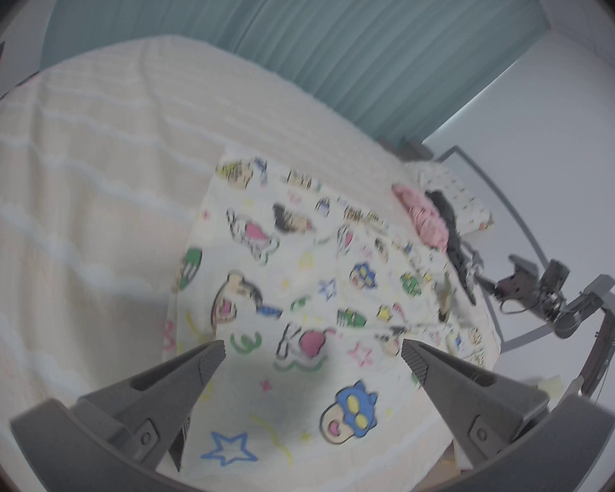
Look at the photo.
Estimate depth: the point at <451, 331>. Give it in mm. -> It's 271 millimeters away.
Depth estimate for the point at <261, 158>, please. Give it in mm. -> I'd say 258 millimeters.
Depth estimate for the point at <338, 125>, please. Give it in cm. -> 75.9 centimeters.
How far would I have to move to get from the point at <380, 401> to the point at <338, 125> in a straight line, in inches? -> Close to 36.6 inches.
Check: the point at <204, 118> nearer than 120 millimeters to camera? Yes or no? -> no
